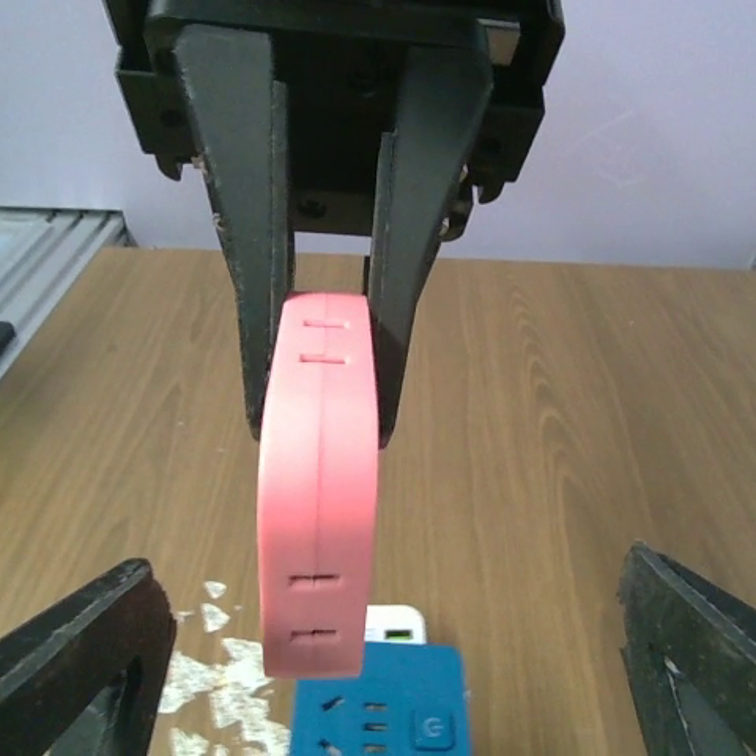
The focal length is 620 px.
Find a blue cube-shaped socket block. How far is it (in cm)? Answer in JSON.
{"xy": [402, 707], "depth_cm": 20.5}
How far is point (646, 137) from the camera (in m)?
0.605
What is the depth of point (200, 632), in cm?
31.7
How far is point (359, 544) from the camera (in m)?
0.088
